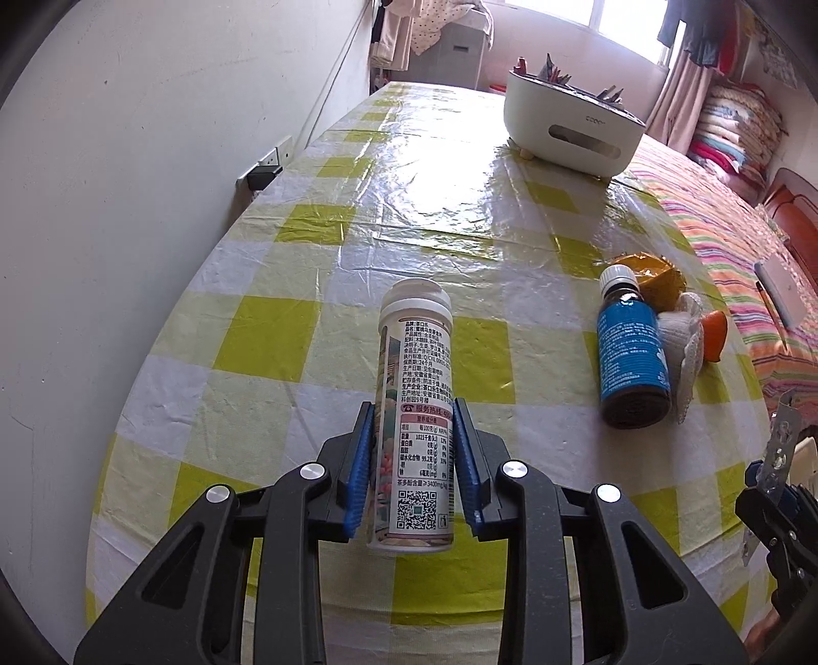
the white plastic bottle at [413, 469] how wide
1.0 inches
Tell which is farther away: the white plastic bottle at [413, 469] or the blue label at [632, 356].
the blue label
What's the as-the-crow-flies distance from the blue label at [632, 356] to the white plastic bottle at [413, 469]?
5.2 inches
